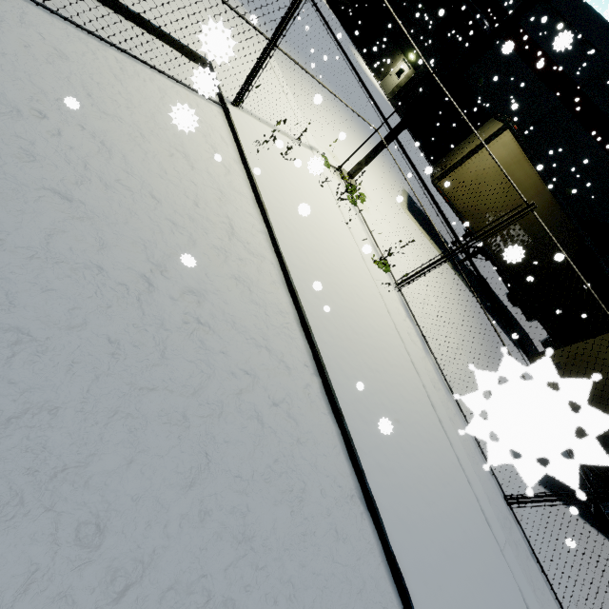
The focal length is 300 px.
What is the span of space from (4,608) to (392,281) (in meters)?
7.36

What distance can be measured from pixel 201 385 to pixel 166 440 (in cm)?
56

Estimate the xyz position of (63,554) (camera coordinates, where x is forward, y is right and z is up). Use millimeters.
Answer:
(1883, -1492, -1544)

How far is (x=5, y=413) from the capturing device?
2.00 m

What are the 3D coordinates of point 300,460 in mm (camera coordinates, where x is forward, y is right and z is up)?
(3334, -47, -1703)

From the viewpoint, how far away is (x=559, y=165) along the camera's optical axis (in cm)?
1861

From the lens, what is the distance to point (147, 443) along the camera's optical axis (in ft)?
8.06

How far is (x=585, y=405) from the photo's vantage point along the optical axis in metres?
0.41

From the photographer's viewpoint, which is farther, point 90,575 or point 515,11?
point 515,11

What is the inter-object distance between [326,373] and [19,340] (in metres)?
3.24

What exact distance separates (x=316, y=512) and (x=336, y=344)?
6.89 ft

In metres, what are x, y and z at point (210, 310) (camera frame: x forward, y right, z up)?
(3.47, -1.07, -0.07)

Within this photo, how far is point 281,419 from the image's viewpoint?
3412 millimetres

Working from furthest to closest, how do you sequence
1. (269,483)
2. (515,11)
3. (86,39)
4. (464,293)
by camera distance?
(464,293) → (515,11) → (86,39) → (269,483)

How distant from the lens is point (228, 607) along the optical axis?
2.30m

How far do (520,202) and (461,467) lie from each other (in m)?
9.84

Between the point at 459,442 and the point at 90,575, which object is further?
the point at 459,442

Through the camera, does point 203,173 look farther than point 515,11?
No

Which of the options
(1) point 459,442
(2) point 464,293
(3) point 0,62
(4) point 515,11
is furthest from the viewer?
(2) point 464,293

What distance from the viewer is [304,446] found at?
136 inches

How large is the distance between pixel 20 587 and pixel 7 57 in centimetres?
479

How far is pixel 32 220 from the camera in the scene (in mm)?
2670

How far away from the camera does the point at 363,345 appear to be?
495 cm
